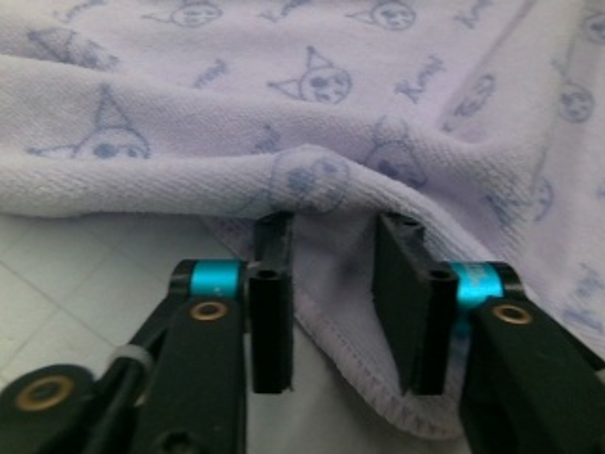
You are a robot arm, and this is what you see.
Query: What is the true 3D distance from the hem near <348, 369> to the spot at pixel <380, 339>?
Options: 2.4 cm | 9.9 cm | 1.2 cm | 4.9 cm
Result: 1.2 cm
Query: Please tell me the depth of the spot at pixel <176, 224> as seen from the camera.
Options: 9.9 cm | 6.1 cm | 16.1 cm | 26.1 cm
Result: 9.9 cm
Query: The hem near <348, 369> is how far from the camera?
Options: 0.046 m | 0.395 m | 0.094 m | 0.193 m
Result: 0.094 m
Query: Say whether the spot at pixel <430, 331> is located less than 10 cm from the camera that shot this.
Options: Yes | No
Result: Yes
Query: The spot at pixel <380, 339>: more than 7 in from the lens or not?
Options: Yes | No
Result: No
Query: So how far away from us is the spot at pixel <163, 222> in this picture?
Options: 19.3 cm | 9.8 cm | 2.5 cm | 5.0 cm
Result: 9.8 cm
